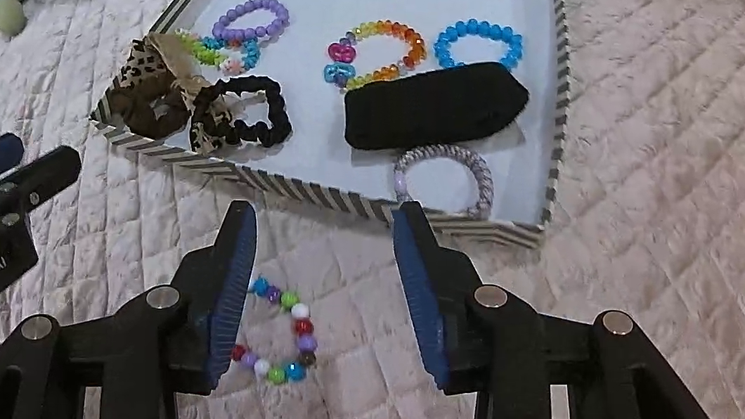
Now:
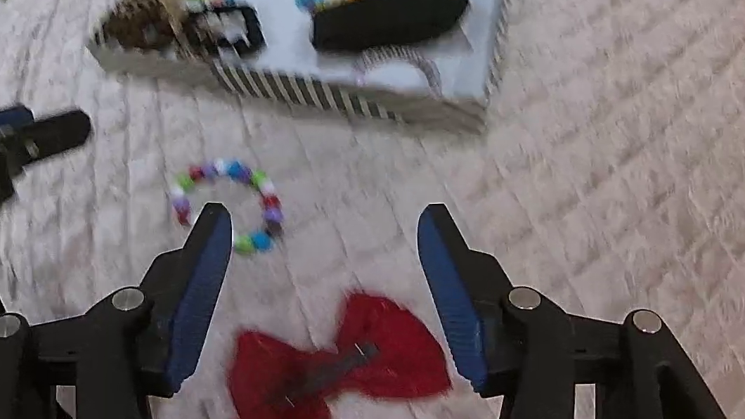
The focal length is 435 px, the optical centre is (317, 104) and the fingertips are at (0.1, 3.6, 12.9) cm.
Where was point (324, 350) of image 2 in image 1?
out of view
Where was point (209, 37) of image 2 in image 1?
[226, 120]
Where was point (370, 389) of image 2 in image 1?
out of view
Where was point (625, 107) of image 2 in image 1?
[683, 207]
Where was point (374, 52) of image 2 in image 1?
[417, 148]
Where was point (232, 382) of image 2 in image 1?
out of view
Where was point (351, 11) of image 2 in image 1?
[387, 95]
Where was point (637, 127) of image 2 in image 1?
[695, 230]
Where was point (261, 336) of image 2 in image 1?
out of view
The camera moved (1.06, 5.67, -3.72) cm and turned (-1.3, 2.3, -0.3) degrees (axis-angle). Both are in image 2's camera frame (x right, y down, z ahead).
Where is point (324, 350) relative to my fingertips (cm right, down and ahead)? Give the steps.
In image 1: out of view, so can't triangulate
Estimated depth ≈ 18.5 cm
Right of the camera ≈ 0.4 cm
Down from the camera ≈ 11.8 cm
Offset = (right, down, depth) - fingertips = (0.4, 11.8, 18.5) - (0.1, 3.6, 12.9) = (0.3, 8.2, 5.6) cm
Between the fingers? no
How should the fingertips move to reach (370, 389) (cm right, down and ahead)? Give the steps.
In image 1: out of view, so can't triangulate
Estimated depth ≈ 16.2 cm
Right of the camera ≈ 2.4 cm
Down from the camera ≈ 12.6 cm
Offset = (right, down, depth) - fingertips = (2.4, 12.6, 16.2) - (0.1, 3.6, 12.9) = (2.3, 9.0, 3.3) cm
Between the fingers? no
